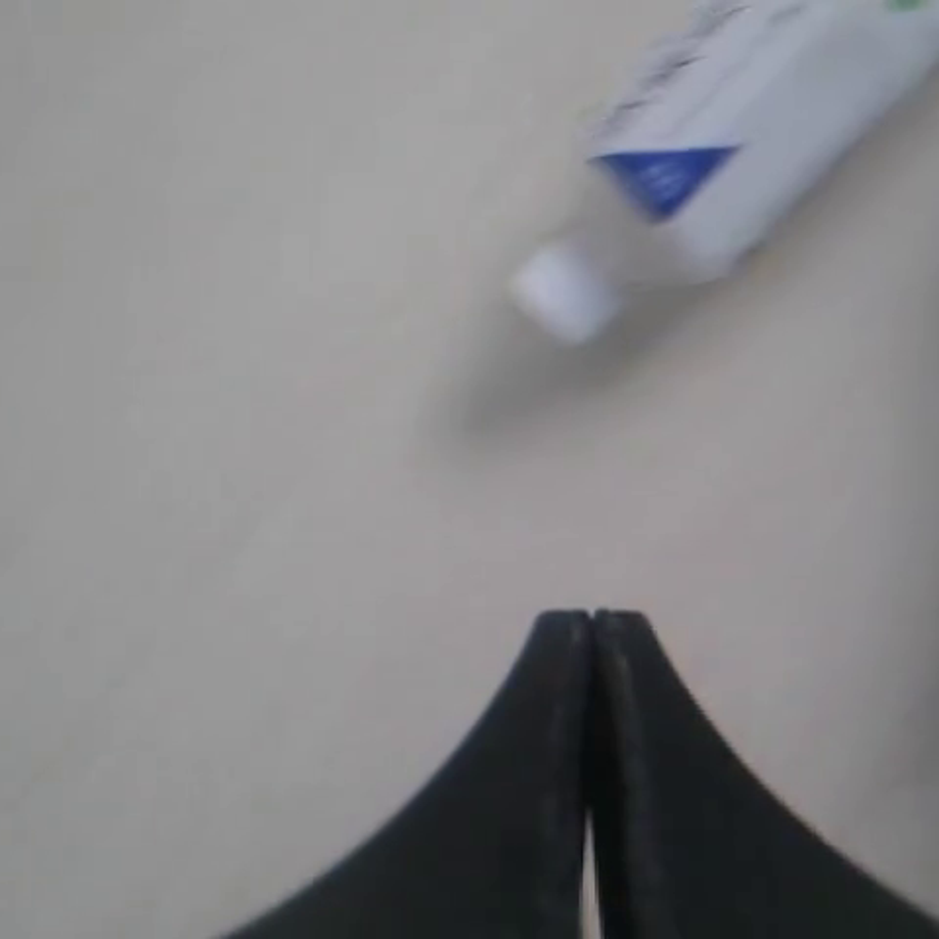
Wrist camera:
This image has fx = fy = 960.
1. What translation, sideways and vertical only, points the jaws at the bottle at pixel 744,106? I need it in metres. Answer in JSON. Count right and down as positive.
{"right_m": 0.038, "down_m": -0.061}
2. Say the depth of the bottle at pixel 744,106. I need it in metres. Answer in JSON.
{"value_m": 0.252}
